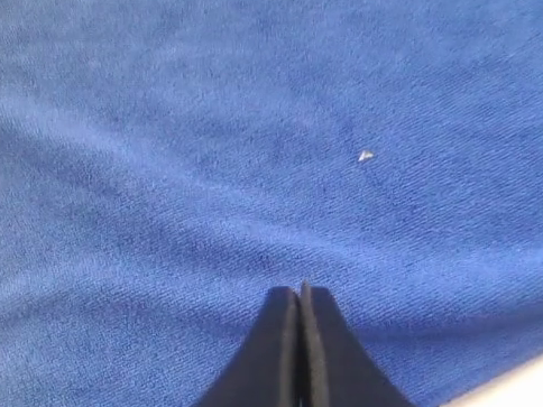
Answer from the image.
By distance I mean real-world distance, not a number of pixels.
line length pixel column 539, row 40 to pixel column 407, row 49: 2.0 inches
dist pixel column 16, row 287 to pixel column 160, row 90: 3.8 inches
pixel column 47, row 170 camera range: 9.2 inches
